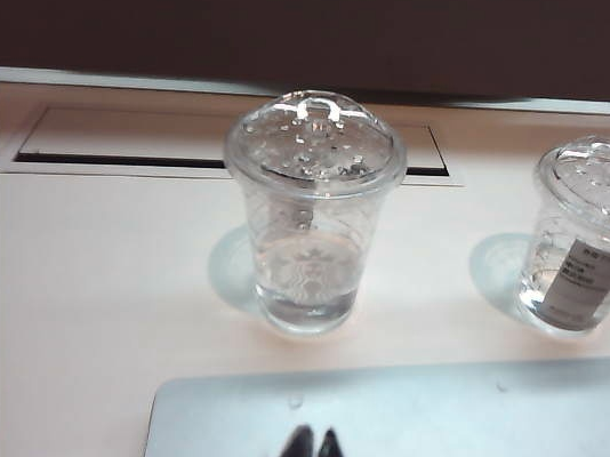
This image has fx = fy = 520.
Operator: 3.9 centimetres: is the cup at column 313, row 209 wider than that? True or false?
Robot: true
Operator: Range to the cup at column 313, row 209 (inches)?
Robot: 10.0 inches
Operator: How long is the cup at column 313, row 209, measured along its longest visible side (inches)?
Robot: 5.4 inches
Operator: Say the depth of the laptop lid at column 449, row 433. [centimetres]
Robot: 26.9 centimetres
